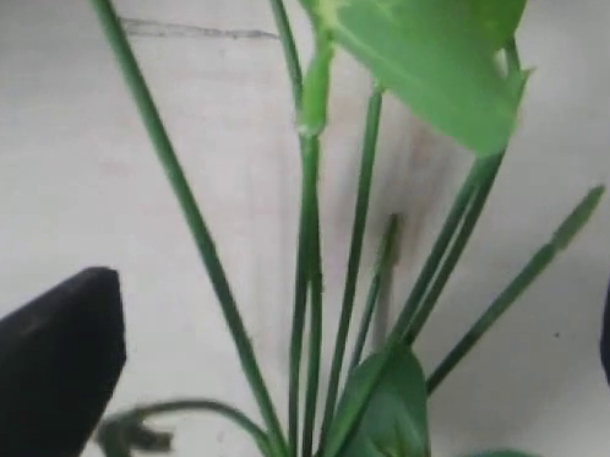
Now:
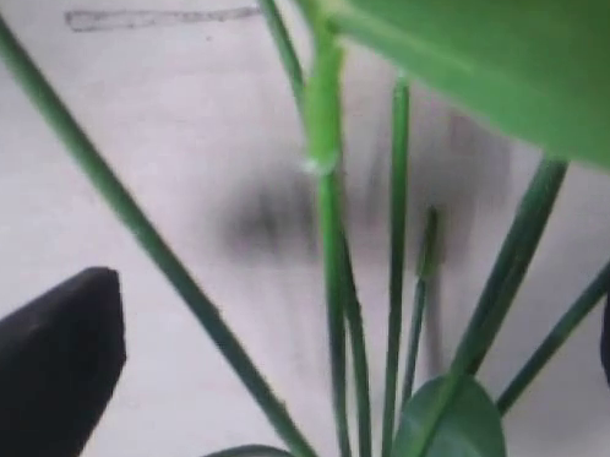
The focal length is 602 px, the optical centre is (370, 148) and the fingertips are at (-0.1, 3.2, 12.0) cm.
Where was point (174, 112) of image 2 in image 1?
[187, 108]
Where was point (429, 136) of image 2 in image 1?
[395, 157]
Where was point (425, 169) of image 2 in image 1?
[388, 185]
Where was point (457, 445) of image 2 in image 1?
[390, 402]
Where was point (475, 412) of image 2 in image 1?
[408, 373]
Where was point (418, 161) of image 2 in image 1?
[383, 175]
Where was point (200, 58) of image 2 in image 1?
[212, 66]
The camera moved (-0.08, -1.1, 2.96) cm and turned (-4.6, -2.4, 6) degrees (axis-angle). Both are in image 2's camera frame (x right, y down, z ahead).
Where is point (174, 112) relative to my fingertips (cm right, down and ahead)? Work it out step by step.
Match in image 1: (187, 108)
Lens distortion: small
Corrected for the turn = (187, 108) rotated by (4.6, 2.4, -6) degrees = (207, 78)
Parallax in y = 78 - 112 = -34 px
Pixels from centre = 78 - 148 = -70 px
Depth = (focal length * move down - pixels from centre * move ahead) / parallax = (602 * (-1.1) - (-70) * 2.96) / (-34) = (-662.2 - (-207.2)) / (-34) = -455 / (-34) = 13.4 cm
Right of the camera = (x - centre x) * depth / focal length = (174 - 370) * 13.4 / 602 = -4.4 cm
Down from the camera = (y - centre y) * depth / focal length = (112 - 148) * 13.4 / 602 = -0.8 cm
From the fingertips = (right, down, depth) - fingertips = (-4.4, -0.8, 13.4) - (-0.1, 3.2, 12.0) = (-4.3, -4.0, 1.4) cm
Between the fingers? no
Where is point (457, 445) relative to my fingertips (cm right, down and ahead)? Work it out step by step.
Match in image 1: (390, 402)
Lens distortion: small
Corrected for the turn = (390, 402) rotated by (4.6, 2.4, -6) degrees = (438, 343)
Parallax in y = 343 - 445 = -102 px
Pixels from centre = 343 - 148 = 195 px
Depth = (focal length * move down - pixels from centre * move ahead) / parallax = (602 * (-1.1) - 195 * 2.96) / (-102) = (-662.2 - 577.2) / (-102) = -1239.4 / (-102) = 12.2 cm
Right of the camera = (x - centre x) * depth / focal length = (457 - 370) * 12.2 / 602 = 1.8 cm
Down from the camera = (y - centre y) * depth / focal length = (445 - 148) * 12.2 / 602 = 6.0 cm
From the fingertips = (right, down, depth) - fingertips = (1.8, 6.0, 12.2) - (-0.1, 3.2, 12.0) = (1.9, 2.8, 0.2) cm
Between the fingers? no
